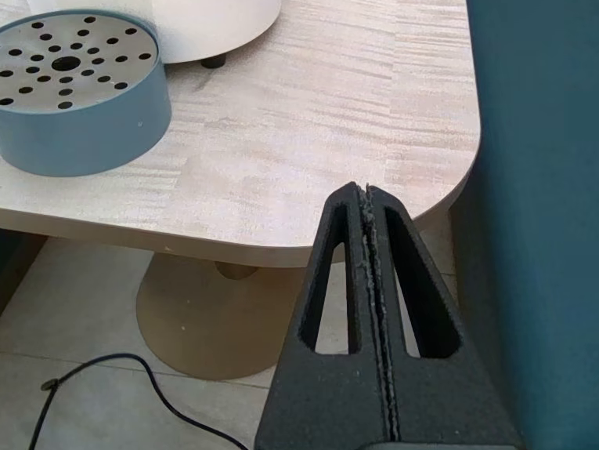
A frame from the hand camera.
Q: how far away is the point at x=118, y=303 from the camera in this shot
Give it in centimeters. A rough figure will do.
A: 107 centimeters
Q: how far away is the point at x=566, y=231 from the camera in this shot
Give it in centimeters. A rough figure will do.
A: 67 centimeters
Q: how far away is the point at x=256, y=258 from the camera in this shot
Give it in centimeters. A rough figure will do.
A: 29 centimeters
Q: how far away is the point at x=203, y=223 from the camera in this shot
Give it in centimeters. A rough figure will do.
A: 29 centimeters
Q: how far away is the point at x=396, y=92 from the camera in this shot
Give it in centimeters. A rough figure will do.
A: 37 centimeters
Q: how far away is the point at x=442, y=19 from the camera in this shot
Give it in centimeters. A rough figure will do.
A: 43 centimeters
